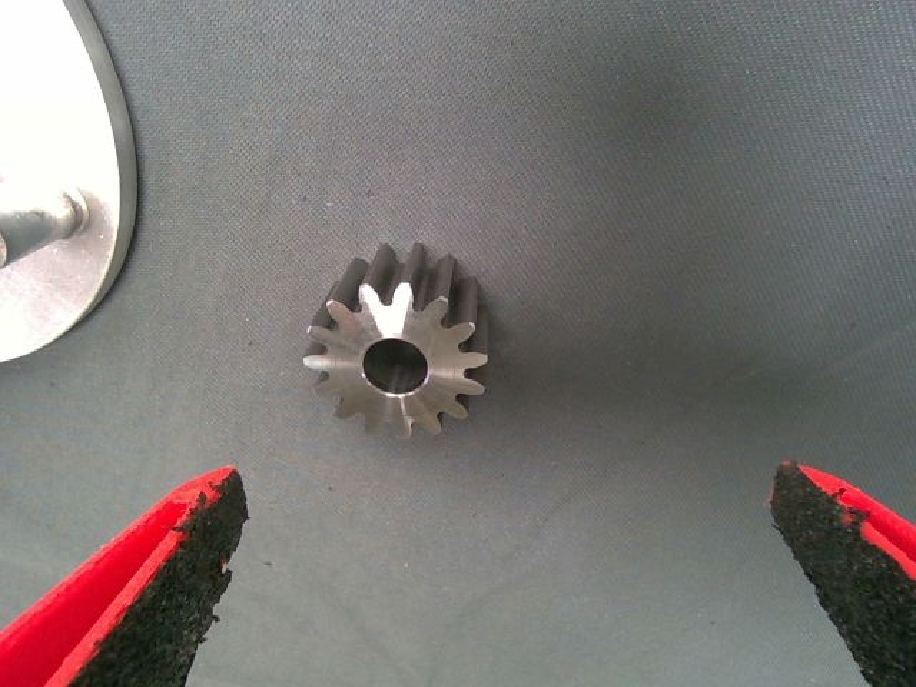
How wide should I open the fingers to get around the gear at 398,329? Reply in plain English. The real-world width of the gear at 398,329 is close to 3.9 cm.
